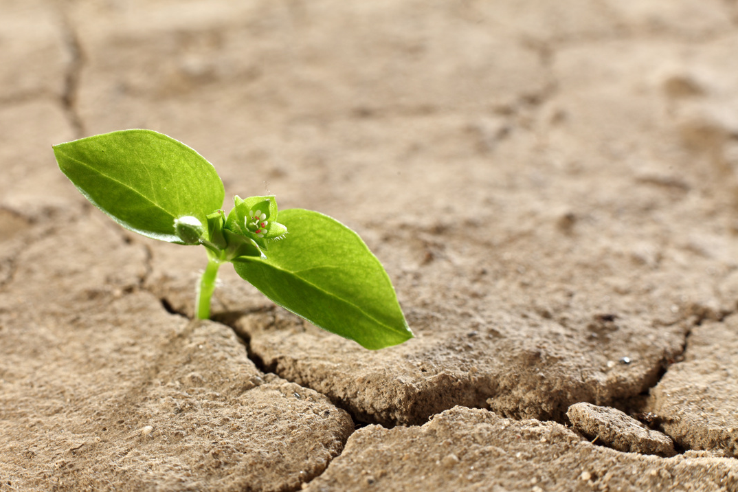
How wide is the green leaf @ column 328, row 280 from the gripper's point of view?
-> 1.0 cm
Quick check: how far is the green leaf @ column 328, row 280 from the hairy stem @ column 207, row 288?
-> 1.7 cm
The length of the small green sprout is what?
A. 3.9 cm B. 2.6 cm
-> A
